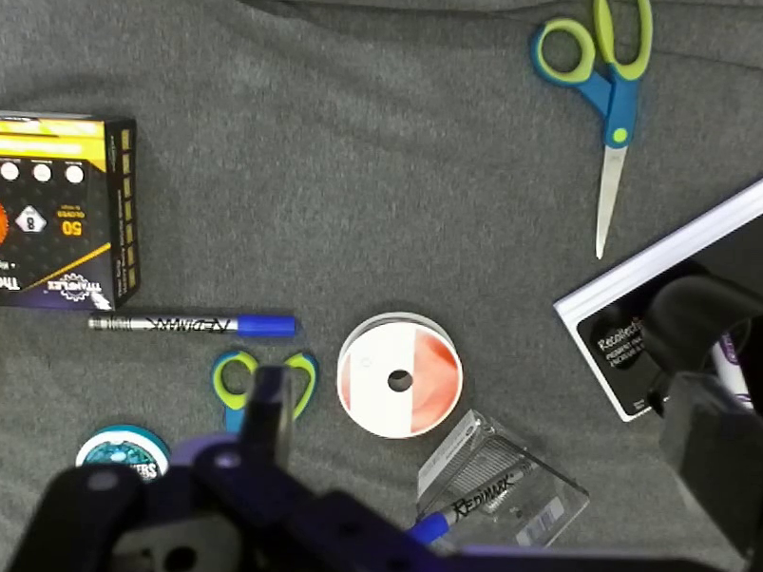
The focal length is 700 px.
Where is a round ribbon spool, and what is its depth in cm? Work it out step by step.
Pixel: (422, 379)
Edges: (338, 375), (463, 380)
Size in the image = √((463 - 338)² + (380 - 375)²) = 125 px
Actual size ≈ 10.1 cm
Distance from the camera = focal length · actual size / size in the image = 700 · 10.1 / 125 = 56.6 cm
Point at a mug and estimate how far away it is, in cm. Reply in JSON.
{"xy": [697, 321], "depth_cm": 48.6}
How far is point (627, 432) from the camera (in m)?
0.61
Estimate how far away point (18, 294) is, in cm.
49.5
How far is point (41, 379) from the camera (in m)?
0.58
